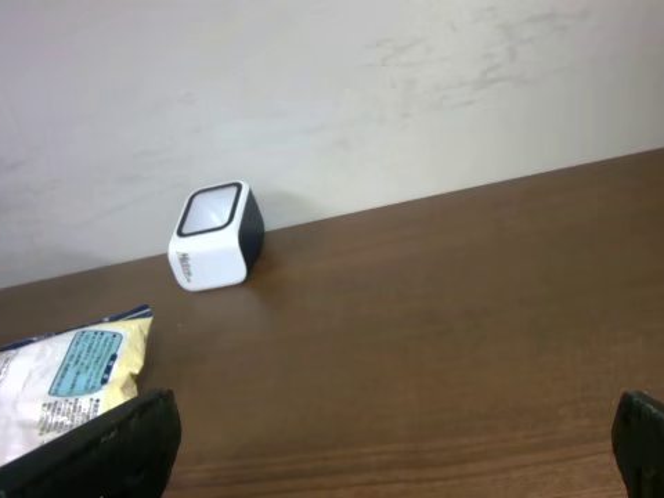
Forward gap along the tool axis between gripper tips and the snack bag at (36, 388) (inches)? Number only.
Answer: 7.1
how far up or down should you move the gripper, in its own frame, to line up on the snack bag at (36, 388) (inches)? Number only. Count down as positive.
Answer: 6.2
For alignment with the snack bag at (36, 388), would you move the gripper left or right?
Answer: left
